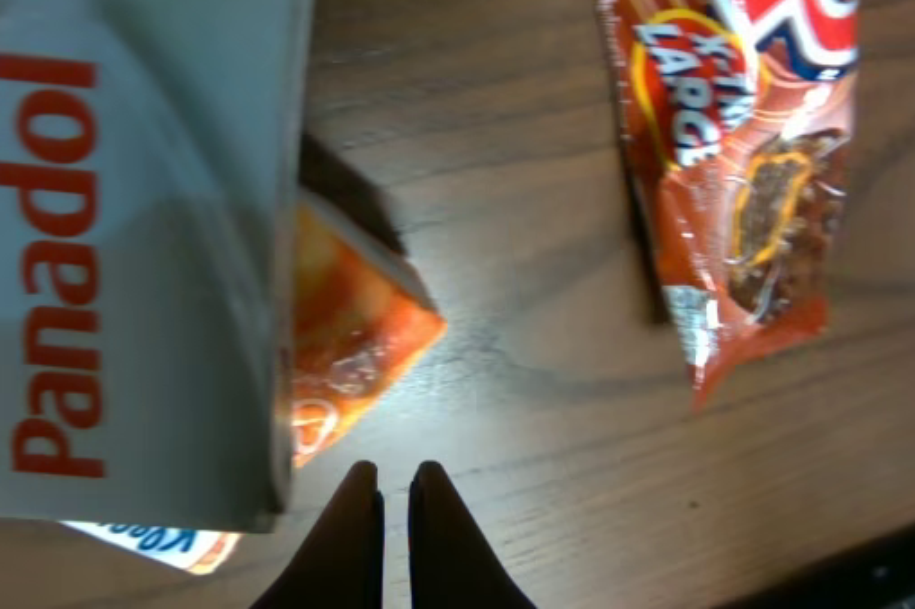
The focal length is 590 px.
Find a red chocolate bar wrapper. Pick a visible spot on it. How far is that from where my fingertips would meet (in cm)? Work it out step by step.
Where the fingertips would meet: pixel (389, 492), depth ≈ 9.5 cm
Red chocolate bar wrapper: pixel (732, 33), depth ≈ 9.9 cm
Forward = object depth - fingertip depth = 9.9 - 9.5 = 0.4 cm
Right of the fingertips ≈ 5.9 cm
Down from the fingertips ≈ -7.7 cm
Straight-line distance = √(forward² + right² + down²) = √(0.4² + 5.9² + (-7.7)²) = 9.7 cm
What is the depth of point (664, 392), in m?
0.168
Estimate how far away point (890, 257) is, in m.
0.165
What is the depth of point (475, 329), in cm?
14.2
